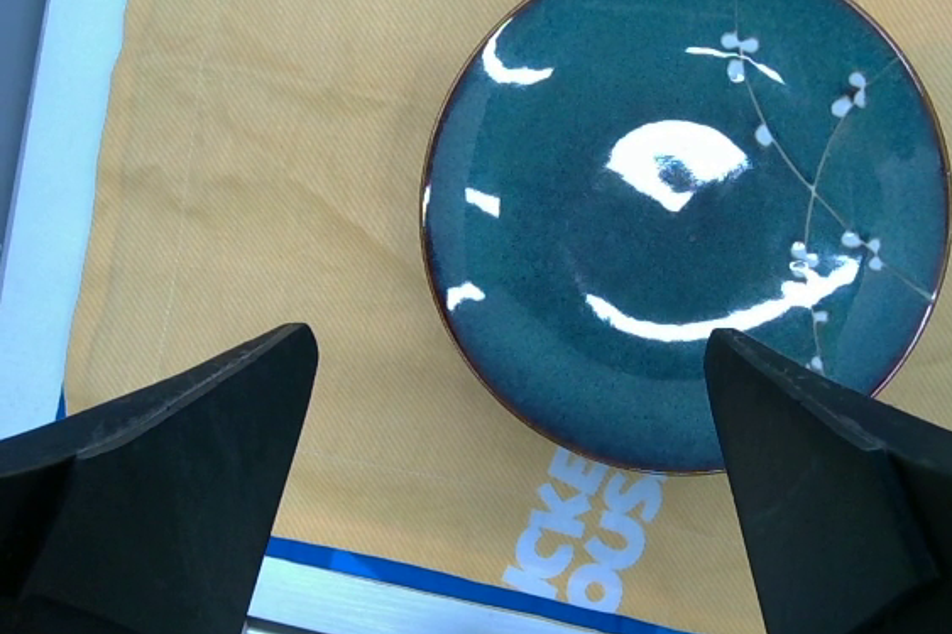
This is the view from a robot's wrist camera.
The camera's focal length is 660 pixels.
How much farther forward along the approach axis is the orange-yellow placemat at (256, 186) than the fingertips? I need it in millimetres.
roughly 133mm
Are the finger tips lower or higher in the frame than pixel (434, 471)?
higher
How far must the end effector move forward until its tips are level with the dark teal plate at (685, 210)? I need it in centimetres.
roughly 11.8cm
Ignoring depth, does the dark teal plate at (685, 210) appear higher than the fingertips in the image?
yes
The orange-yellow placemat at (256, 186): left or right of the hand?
left
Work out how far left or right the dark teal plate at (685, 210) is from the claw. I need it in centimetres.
right: 7.0cm
